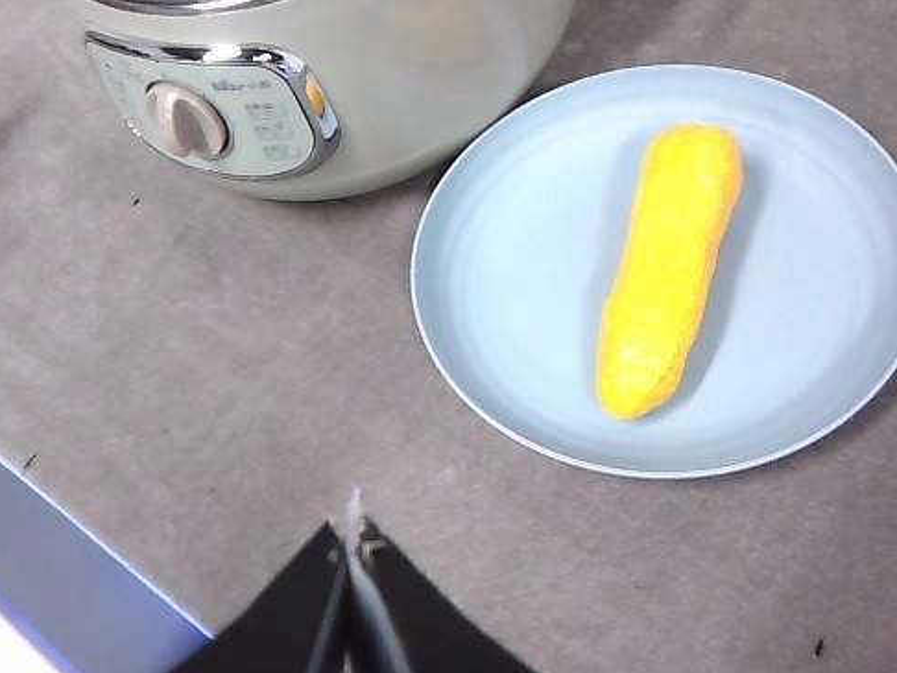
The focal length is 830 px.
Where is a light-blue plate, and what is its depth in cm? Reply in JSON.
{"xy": [502, 292], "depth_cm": 37.5}
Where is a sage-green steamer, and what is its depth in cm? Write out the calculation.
Position in the image: (447, 50)
Opposite edges: (100, 70), (539, 70)
Span in pixels = 539 − 100 = 439 px
True span ≈ 20.1 cm
Depth = focal length × true span ÷ span in pixels = 830 × 20.1 ÷ 439 = 38.0 cm
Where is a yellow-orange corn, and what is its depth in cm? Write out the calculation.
Position in the image: (669, 262)
Opposite edges: (627, 420), (705, 124)
Span in pixels = √((705 − 627)² + (420 − 124)²) = 306 px
True span ≈ 12.9 cm
Depth = focal length × true span ÷ span in pixels = 830 × 12.9 ÷ 306 = 35.0 cm
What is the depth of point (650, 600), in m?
0.31
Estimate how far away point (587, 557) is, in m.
0.32
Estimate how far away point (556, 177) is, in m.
0.39
